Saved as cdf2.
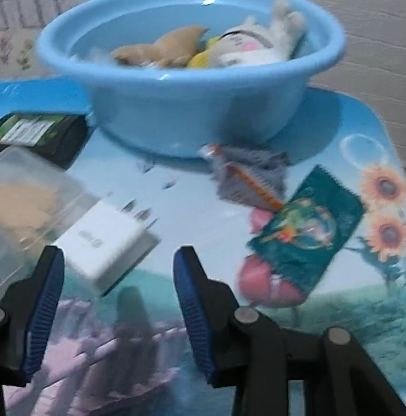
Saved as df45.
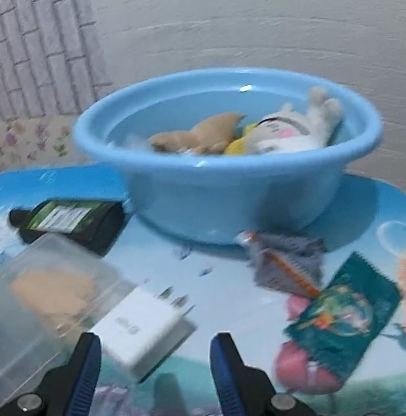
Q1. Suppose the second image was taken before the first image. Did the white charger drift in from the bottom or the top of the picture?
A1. the bottom

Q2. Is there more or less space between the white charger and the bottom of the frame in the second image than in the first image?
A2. less

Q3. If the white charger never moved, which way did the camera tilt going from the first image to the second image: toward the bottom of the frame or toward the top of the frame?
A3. toward the top of the frame

